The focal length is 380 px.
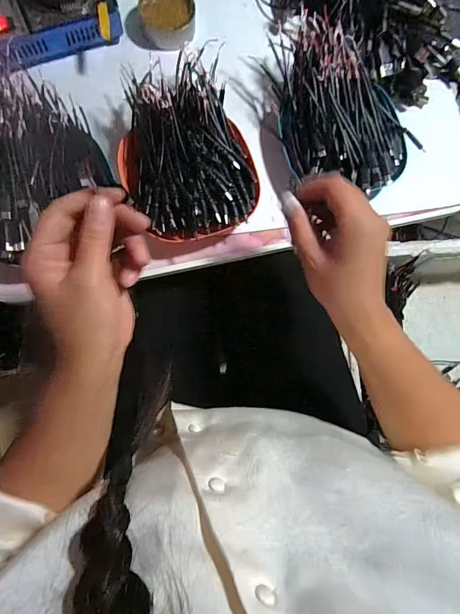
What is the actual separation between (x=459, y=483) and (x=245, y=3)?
56.4 centimetres

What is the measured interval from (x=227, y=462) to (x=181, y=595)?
91mm

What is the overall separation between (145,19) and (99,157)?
17.8cm

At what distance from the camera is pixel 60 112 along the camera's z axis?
370 millimetres

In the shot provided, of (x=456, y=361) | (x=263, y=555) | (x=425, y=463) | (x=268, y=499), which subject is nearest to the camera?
(x=263, y=555)

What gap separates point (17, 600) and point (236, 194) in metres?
0.341

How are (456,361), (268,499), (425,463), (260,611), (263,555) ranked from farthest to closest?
(456,361) > (425,463) > (268,499) > (263,555) > (260,611)

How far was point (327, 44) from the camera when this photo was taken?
385 mm

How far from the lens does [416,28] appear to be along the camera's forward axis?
0.417 metres

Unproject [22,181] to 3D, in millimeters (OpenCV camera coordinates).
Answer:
(-192, -116, 343)

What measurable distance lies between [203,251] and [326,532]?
0.280 meters

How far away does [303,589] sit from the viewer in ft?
0.677

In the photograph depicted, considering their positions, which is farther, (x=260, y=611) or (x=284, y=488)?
(x=284, y=488)

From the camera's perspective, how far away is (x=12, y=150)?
0.343m

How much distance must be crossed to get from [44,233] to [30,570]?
20.2 centimetres

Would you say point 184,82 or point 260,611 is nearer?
point 260,611

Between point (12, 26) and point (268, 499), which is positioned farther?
point (12, 26)

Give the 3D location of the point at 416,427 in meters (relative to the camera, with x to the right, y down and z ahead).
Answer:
(0.157, 0.101, 0.320)

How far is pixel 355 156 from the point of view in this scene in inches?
15.75

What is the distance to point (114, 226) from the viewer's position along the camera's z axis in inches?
10.50

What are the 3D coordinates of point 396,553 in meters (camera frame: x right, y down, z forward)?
(0.096, 0.142, 0.222)

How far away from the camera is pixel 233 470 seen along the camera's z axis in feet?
0.902

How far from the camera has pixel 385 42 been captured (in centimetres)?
41.1
